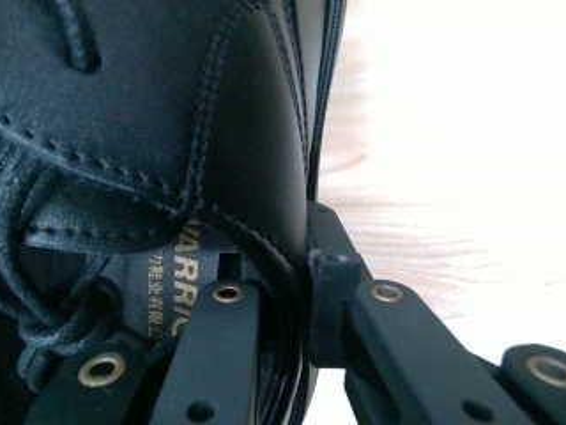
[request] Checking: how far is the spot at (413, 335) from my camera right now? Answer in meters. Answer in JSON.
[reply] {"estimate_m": 0.067}
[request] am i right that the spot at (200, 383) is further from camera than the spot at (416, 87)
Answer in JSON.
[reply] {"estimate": false}
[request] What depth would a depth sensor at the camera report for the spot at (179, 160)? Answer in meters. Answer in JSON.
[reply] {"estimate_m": 0.067}
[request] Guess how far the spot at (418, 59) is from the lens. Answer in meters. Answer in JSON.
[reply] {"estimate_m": 0.223}
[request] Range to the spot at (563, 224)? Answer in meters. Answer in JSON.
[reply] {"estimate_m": 0.210}
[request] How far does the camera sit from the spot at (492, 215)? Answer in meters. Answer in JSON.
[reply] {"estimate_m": 0.221}
